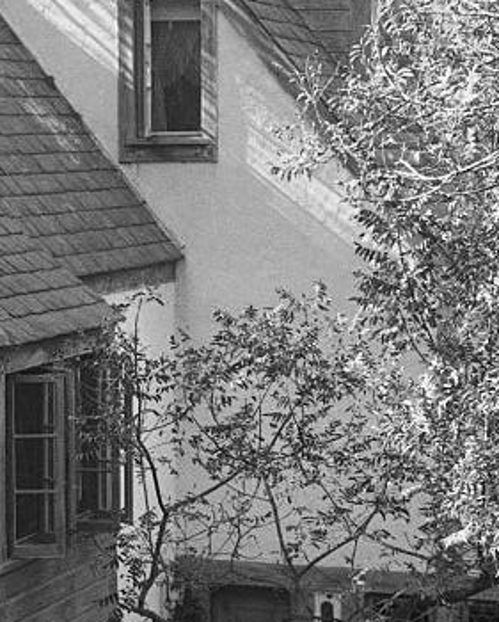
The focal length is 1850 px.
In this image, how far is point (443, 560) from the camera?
12.1 metres

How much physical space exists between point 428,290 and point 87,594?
4534 millimetres

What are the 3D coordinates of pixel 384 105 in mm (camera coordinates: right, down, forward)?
(805, -1225, 11057)

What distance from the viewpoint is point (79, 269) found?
14.5m

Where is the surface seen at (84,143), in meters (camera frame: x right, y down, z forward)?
(-1.49, -1.51, 16.61)

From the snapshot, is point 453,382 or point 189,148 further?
point 189,148

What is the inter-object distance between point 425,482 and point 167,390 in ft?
7.85

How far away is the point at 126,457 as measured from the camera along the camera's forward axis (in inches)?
529

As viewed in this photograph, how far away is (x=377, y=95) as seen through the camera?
11.1 metres

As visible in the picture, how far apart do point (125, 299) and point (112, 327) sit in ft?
6.58

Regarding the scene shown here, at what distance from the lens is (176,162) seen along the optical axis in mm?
16617

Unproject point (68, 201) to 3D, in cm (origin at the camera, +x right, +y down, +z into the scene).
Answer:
(-151, -91, 1533)

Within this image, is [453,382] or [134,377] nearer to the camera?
[453,382]

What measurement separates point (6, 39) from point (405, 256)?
691cm

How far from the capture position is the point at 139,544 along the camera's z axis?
593 inches

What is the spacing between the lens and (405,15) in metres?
10.9

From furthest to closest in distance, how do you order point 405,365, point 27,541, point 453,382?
point 405,365
point 27,541
point 453,382

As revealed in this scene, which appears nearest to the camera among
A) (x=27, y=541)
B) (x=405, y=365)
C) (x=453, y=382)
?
(x=453, y=382)

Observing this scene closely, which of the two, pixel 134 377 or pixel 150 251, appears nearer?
pixel 134 377

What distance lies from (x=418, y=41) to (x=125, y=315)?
4.57 meters

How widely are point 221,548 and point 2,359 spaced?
474 centimetres

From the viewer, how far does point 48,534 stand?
13.0 meters

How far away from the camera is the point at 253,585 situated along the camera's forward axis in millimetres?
16781
